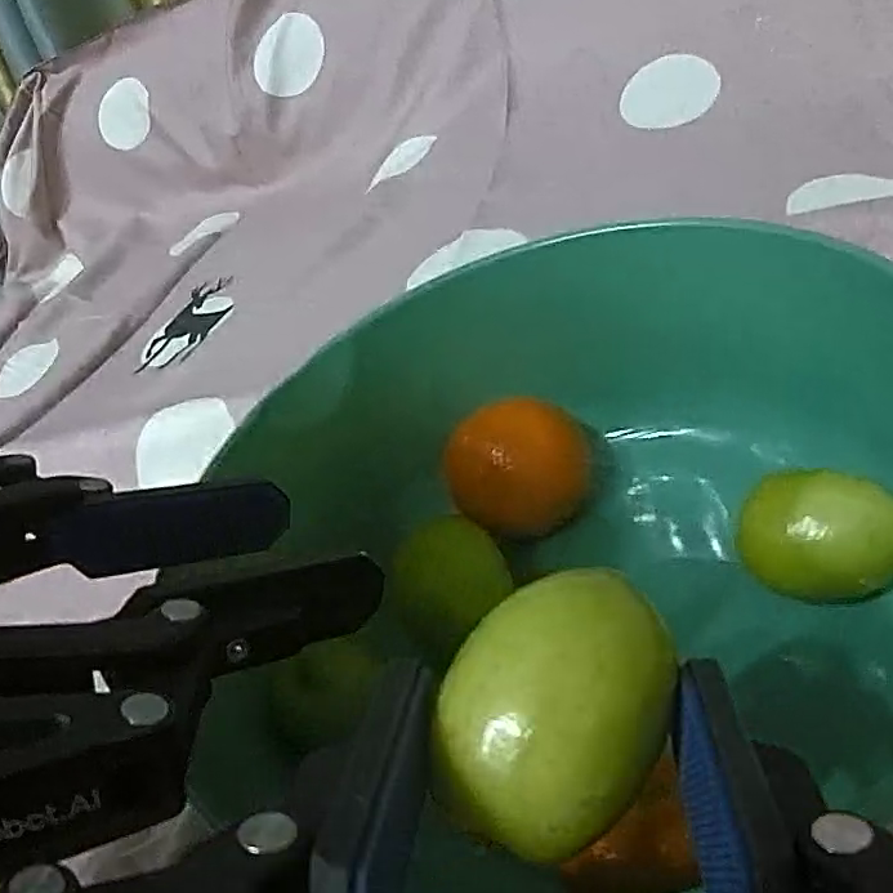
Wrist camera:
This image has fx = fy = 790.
the light green fruit at pixel [552, 710] measured width = 3.2 cm
the light green fruit at pixel [552, 710] distance from viewpoint = 10.2 cm
the green bowl at pixel [717, 355] camera distance = 24.1 cm
est. distance the green bowl at pixel [717, 355] to the light green fruit at pixel [552, 710] = 16.4 cm
